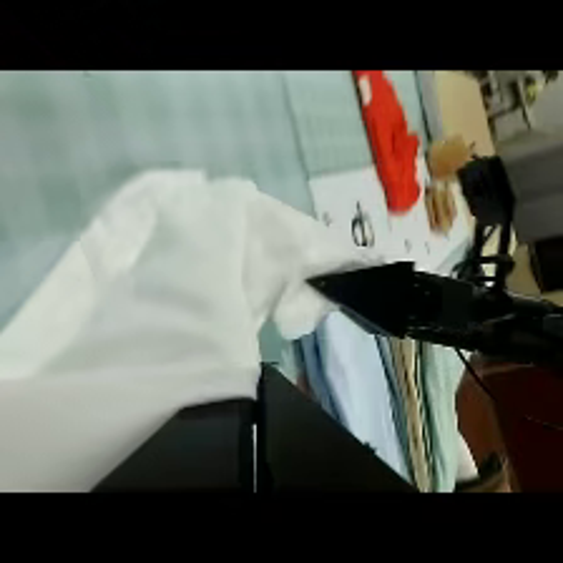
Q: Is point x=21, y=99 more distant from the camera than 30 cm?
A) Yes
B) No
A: A)
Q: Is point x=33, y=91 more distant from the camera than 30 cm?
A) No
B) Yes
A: B)
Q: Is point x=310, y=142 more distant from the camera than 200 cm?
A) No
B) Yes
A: A)
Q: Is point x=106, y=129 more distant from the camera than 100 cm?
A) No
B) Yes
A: A)
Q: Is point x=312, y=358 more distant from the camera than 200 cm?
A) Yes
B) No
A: B)
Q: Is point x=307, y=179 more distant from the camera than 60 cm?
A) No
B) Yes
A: B)
